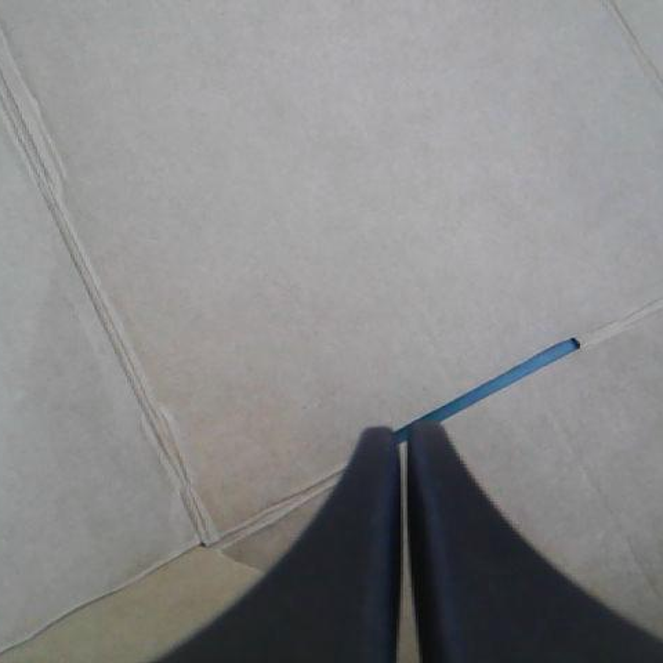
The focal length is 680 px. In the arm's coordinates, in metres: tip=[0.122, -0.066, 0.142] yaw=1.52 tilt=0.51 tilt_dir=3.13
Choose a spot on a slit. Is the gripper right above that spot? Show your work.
Slit: at (511, 380)
Going straight down, the gripper lands at: (406, 446)
Gap right in the image ≈ 0.030 m
Gap up in the image ≈ 0.018 m
Image right, in the arm's axes = (cos(yaw), sin(yaw)) = (cos(1.52), sin(1.52)) = (0.051, 0.999)
Image up, in the arm's axes = (-sin(yaw), cos(yaw)) = (-0.999, 0.051)
Move = gap right · image right + gap up · image up = 0.030 · (0.051, 0.999) + 0.018 · (-0.999, 0.051) = (-0.016, 0.031) m
Goal = tip + move = (0.122, -0.066) + (-0.016, 0.031) = (0.106, -0.035) m
Distance to move = √((-0.016)² + 0.031²) = 0.035 m
Lined up (within 0.02 m)? 0.035 ≥ 0.02, so no
